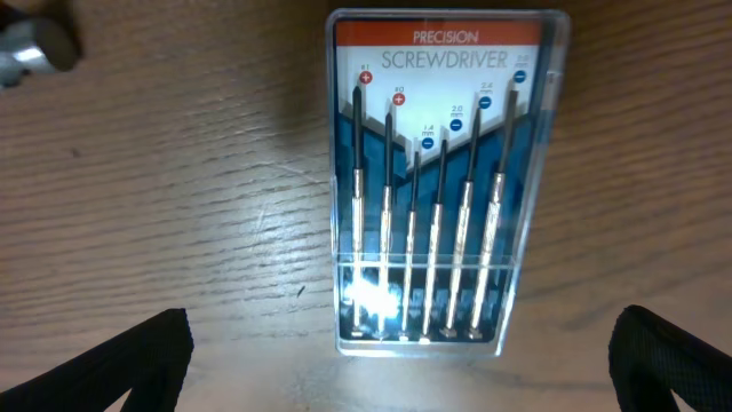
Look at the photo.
how far away is pixel (419, 100) from the camera in this shot
Give it in centimetres.
12.8 centimetres
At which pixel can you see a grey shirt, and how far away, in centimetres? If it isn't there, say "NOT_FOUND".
NOT_FOUND
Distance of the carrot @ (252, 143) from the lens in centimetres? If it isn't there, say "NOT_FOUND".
NOT_FOUND
